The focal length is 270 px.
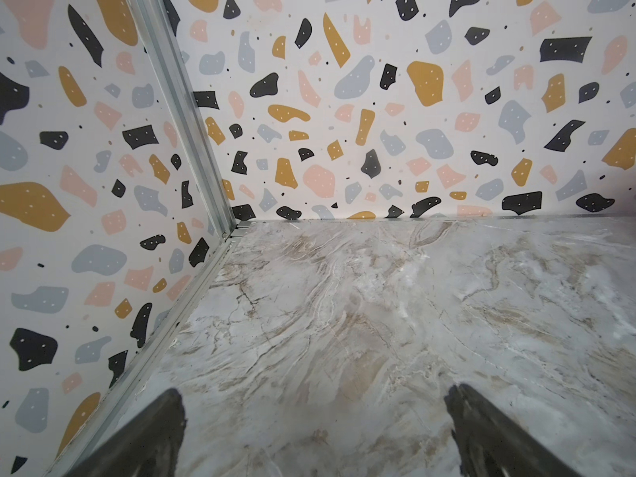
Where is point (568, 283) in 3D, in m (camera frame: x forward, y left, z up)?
(0.300, -0.283, -0.048)

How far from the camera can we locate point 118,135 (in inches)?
13.77

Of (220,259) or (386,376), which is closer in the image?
(386,376)

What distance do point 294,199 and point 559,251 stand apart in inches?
15.86

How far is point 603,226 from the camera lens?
14.70 inches

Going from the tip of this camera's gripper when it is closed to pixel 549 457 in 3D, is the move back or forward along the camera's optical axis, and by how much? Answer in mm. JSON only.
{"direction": "back", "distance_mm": 32}

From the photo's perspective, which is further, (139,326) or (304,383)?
(139,326)

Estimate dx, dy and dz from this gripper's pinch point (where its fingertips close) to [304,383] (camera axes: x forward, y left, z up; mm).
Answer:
(151, 13, -73)

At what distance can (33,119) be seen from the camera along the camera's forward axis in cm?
26.7

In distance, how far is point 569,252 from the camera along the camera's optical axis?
340 millimetres

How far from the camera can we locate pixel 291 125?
44.6 centimetres

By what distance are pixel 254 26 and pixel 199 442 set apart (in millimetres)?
468

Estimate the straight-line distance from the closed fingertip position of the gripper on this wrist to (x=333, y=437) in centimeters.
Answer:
14.8

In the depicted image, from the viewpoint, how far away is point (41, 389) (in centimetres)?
25.8

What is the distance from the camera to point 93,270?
1.027 feet

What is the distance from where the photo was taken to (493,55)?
1.165 feet

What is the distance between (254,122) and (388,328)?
0.37 metres

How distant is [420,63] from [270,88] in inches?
8.68

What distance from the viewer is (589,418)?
0.643 feet

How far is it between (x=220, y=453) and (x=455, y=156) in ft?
1.51

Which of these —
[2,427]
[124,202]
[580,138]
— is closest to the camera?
[2,427]

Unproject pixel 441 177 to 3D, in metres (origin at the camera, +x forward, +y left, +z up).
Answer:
(0.446, -0.203, 0.092)

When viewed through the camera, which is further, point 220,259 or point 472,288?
point 220,259

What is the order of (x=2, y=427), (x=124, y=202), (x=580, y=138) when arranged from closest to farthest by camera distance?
(x=2, y=427)
(x=124, y=202)
(x=580, y=138)

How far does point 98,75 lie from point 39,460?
1.283 feet

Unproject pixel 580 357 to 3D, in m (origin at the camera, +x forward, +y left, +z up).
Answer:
(0.233, -0.233, -0.099)

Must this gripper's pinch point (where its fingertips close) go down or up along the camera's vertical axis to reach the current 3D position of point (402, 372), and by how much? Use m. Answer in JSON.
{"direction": "down", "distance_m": 0.061}
